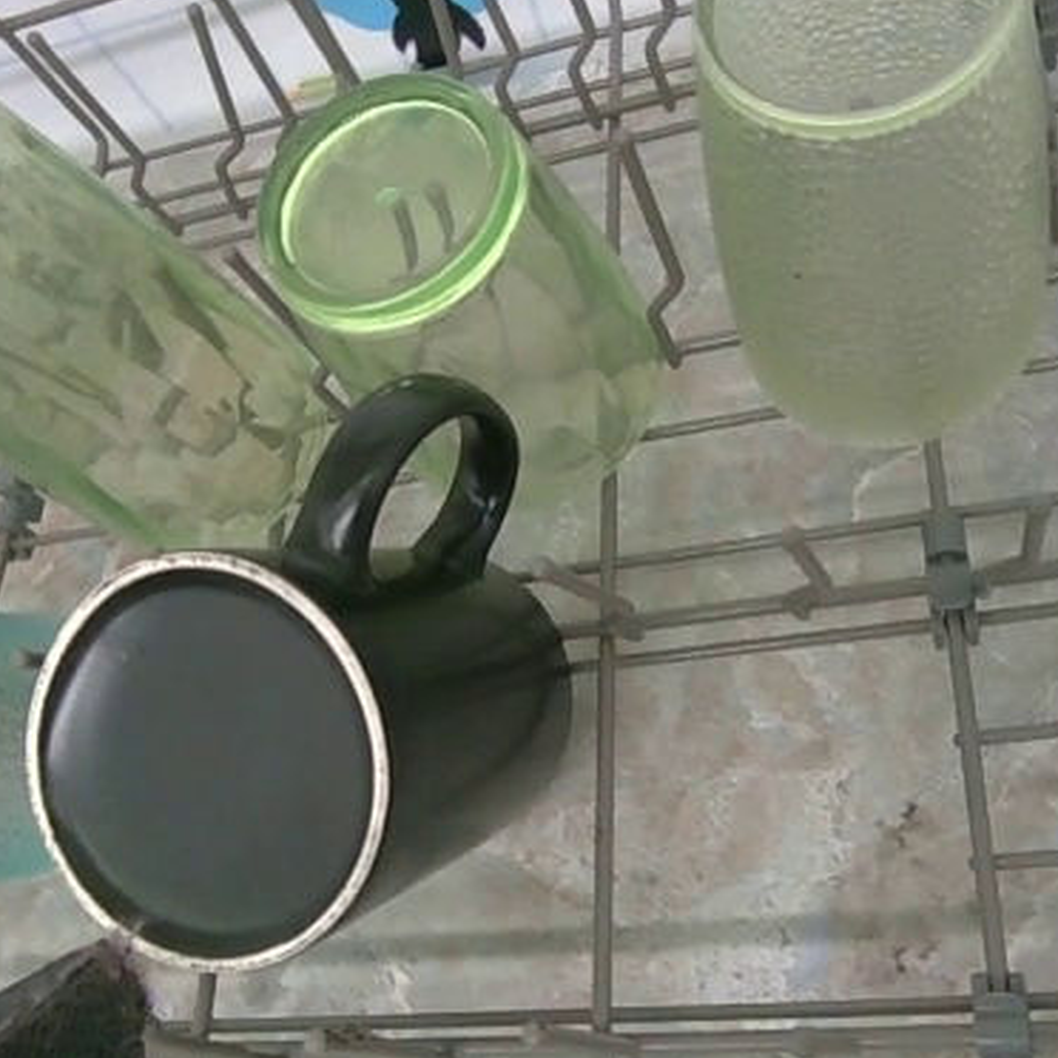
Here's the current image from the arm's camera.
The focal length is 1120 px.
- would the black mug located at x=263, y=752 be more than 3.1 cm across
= yep
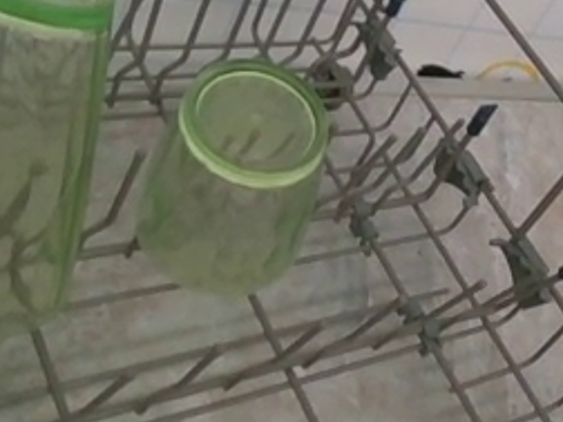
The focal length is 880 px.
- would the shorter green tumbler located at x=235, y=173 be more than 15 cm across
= nope
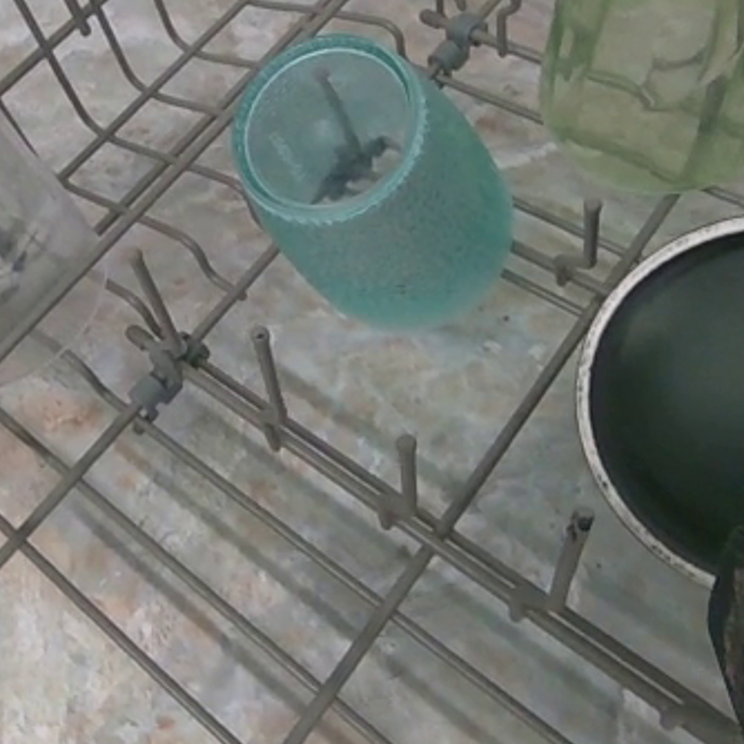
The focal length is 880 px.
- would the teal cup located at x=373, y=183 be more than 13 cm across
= nope
